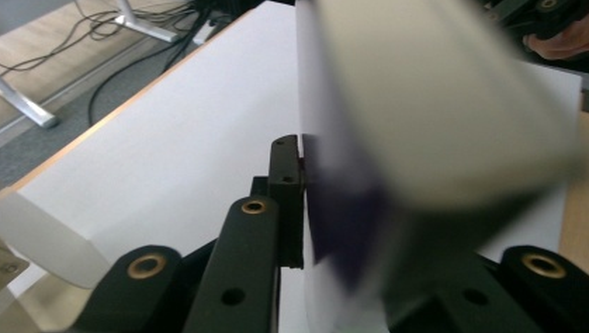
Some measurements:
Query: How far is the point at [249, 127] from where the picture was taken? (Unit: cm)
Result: 37.6 centimeters
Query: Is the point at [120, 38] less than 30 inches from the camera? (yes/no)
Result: no
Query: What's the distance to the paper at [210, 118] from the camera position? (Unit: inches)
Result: 15.4 inches
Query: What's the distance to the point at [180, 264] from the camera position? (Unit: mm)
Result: 63 millimeters
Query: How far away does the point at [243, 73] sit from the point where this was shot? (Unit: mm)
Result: 441 millimeters
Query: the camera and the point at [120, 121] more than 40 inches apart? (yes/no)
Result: no
